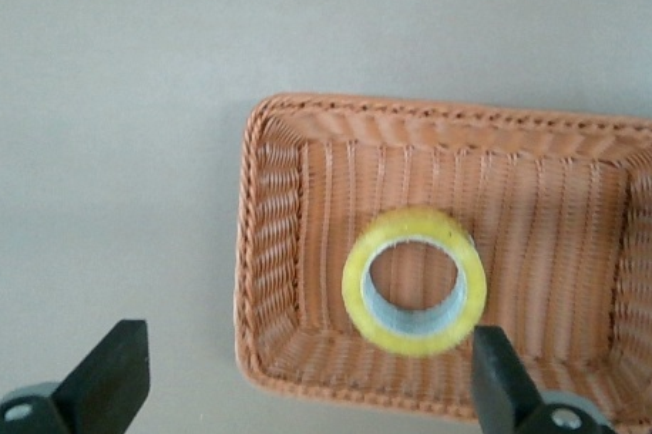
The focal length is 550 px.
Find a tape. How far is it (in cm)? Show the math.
Location: (403, 332)
Opposite edges: (387, 212), (437, 351)
Span in pixels = √((437 − 387)² + (351 − 212)²) = 148 px
Actual span ≈ 11.6 cm
Depth = focal length × actual span ÷ span in pixels = 550 × 11.6 ÷ 148 = 43.1 cm
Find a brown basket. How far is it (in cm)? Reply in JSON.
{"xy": [584, 208], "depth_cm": 45.5}
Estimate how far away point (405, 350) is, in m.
0.438
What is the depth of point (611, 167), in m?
0.447
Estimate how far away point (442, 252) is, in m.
0.480
